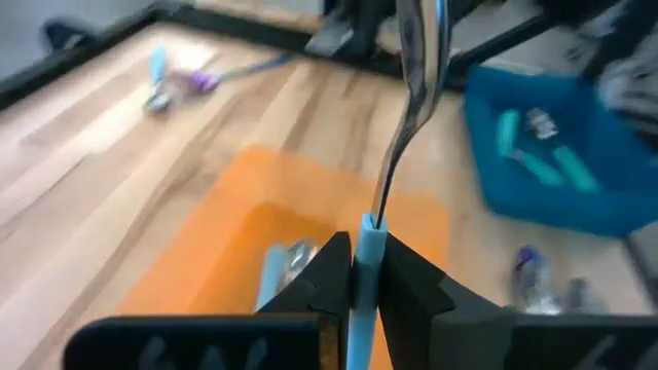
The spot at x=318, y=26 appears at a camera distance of 65 cm.
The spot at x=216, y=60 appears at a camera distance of 53 cm.
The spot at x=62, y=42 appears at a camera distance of 48 cm.
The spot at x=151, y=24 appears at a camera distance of 58 cm.
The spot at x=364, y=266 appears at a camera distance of 9 cm.
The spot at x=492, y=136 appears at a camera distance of 38 cm.
